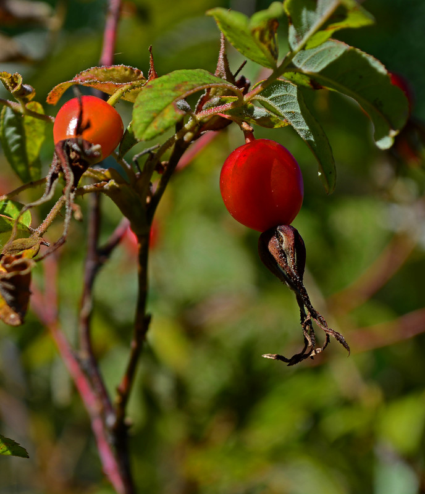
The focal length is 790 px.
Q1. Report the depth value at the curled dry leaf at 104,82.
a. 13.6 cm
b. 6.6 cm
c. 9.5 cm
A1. a

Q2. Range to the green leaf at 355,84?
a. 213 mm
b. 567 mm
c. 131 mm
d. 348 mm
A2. c

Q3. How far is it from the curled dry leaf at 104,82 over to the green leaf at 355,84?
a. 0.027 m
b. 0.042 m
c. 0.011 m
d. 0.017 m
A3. b

